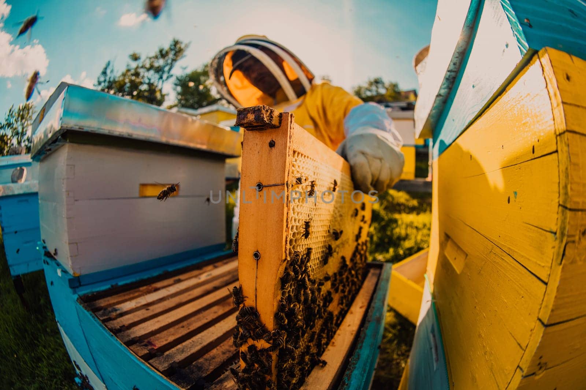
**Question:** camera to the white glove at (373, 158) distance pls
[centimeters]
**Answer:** 63.0 centimeters

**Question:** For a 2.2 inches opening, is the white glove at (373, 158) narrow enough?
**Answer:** nope

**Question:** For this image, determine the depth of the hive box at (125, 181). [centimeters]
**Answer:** 72.7 centimeters

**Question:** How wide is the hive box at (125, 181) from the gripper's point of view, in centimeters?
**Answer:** 43.6 centimeters

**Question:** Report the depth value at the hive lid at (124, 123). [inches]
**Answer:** 25.9 inches

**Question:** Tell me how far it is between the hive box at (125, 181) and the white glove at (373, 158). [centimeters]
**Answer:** 59.6 centimeters

